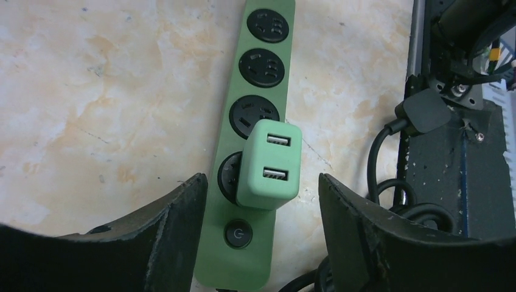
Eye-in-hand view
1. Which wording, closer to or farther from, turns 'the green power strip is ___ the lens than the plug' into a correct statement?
farther from
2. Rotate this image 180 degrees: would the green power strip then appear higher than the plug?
no
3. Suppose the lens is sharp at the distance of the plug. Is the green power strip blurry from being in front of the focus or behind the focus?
behind the focus
